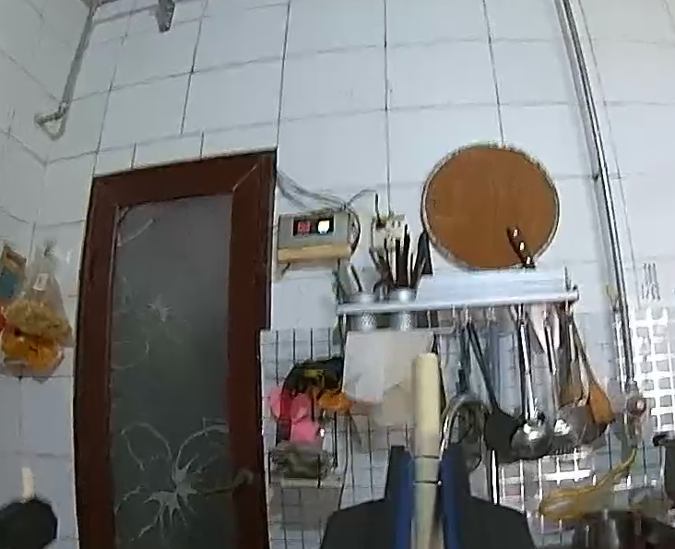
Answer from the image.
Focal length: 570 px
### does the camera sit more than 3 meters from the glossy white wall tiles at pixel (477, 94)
no

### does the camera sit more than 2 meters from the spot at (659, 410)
no

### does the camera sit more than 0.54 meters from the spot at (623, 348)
yes

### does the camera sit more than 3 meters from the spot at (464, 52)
no

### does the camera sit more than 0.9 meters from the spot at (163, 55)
yes

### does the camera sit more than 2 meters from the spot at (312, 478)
no

